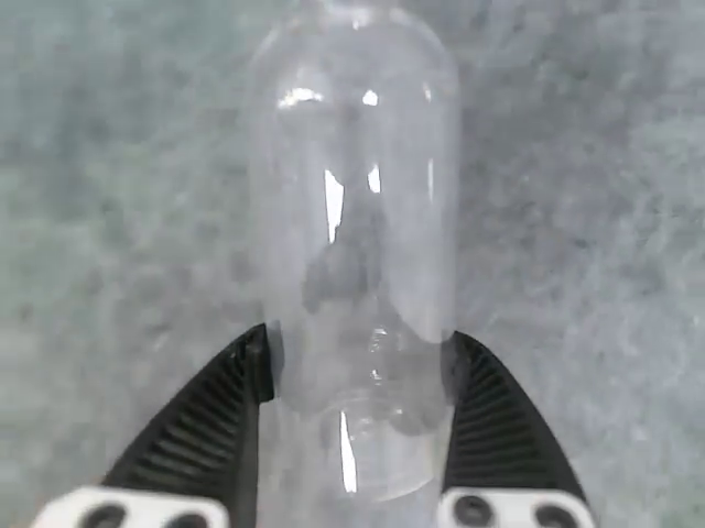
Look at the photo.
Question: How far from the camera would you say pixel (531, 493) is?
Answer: 7.7cm.

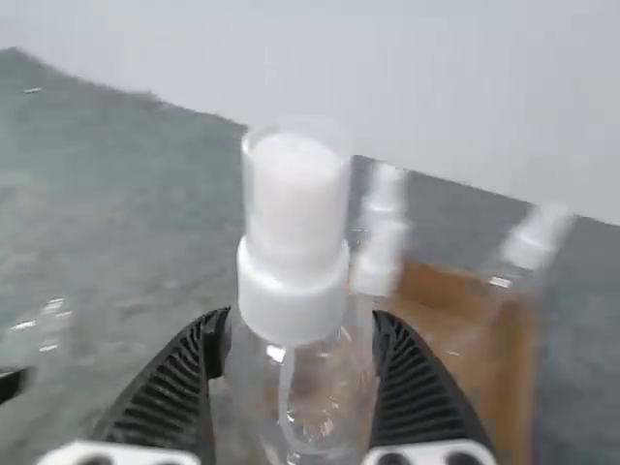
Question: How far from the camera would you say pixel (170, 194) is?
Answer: 43.7cm.

